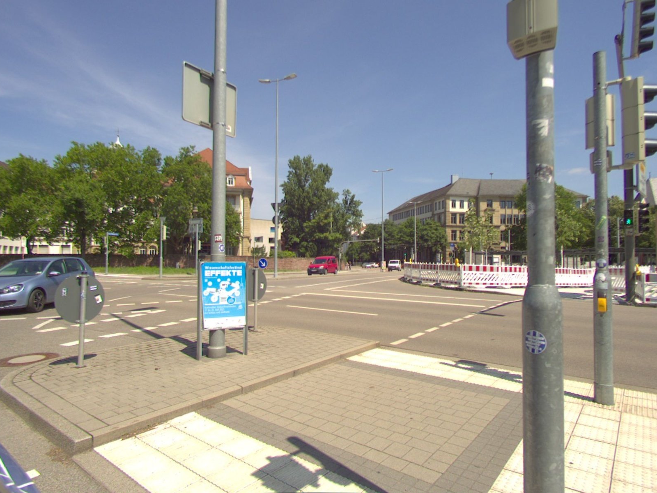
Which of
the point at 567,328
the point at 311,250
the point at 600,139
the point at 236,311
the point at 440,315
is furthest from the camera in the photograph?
the point at 311,250

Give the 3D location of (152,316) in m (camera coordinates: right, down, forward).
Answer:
(-4.50, 1.73, 10.34)

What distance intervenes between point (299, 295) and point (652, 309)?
426 inches

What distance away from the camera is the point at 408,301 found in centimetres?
1323

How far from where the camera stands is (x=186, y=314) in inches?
416

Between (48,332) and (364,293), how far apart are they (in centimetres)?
1055

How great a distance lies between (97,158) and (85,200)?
18.4 m

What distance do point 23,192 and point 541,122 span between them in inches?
3179

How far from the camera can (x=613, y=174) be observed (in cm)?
422

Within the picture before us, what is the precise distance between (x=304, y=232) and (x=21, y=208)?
45053 mm

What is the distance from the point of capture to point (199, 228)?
3743 cm

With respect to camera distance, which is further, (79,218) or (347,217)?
(347,217)

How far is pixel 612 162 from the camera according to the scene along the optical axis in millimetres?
4197

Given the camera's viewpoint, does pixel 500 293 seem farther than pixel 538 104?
Yes

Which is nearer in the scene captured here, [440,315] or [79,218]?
[440,315]

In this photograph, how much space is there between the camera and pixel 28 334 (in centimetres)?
778

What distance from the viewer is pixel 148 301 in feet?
44.5

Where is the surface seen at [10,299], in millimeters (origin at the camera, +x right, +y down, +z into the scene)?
(-8418, 1363, 10594)

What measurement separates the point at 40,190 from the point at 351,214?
52116 millimetres

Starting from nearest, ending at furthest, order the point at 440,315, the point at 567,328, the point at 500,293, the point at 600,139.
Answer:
the point at 600,139 → the point at 567,328 → the point at 440,315 → the point at 500,293

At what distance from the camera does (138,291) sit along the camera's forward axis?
17270mm

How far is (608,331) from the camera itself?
8052 millimetres

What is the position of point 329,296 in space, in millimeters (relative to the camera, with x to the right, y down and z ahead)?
(45, 1762, 14897)
